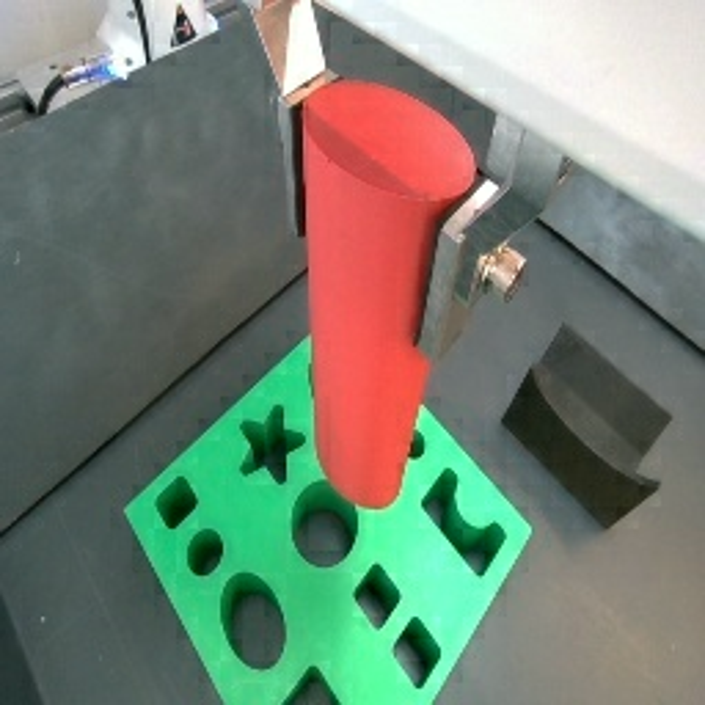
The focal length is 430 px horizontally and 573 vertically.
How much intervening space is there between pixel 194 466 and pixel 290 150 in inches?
10.37

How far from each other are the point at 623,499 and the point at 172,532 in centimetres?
37.8

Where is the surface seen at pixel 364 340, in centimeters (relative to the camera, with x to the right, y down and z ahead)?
(0.7, -0.4, 15.3)

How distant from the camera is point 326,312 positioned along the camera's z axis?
15.7 centimetres

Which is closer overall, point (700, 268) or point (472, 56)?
point (472, 56)

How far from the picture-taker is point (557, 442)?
400mm

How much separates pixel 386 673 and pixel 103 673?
21.9cm

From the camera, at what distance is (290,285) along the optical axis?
510 mm

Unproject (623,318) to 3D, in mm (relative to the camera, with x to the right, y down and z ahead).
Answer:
(338, -34, 517)

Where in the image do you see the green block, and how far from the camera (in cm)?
(227,477), 35.2 cm

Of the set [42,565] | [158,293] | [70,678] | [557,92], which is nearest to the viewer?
[557,92]

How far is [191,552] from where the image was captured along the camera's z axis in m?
0.331

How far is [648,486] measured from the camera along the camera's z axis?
0.346m

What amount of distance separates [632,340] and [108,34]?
84.5cm

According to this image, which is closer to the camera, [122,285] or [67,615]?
[67,615]

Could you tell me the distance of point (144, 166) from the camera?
0.401m

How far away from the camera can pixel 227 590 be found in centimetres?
32.3

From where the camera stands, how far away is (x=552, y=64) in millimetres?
66
